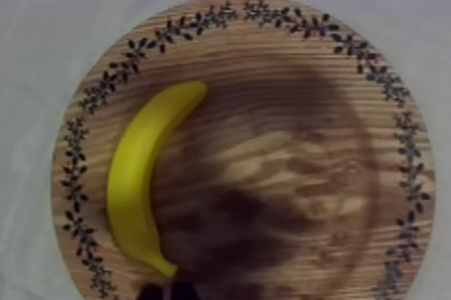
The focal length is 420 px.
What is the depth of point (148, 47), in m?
0.322
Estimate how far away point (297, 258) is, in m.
0.309
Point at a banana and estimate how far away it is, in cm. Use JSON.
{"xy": [173, 102], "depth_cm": 29.8}
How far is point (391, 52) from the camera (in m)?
0.291
